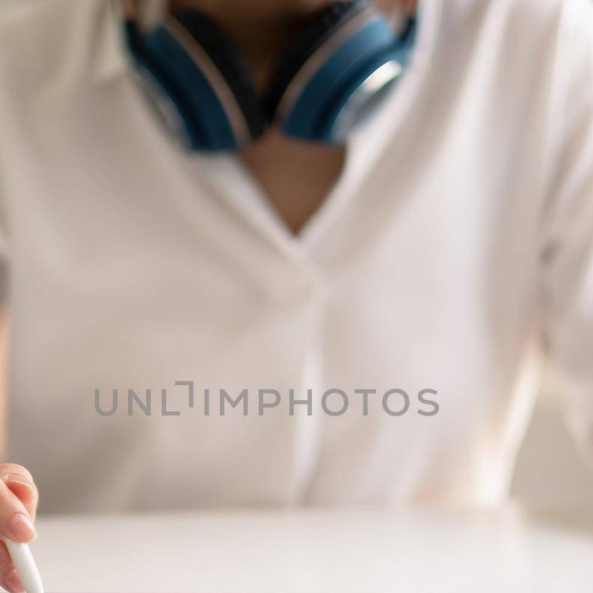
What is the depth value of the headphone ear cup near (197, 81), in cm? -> 102.0 cm
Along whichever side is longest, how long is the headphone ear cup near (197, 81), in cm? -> 9.1 cm
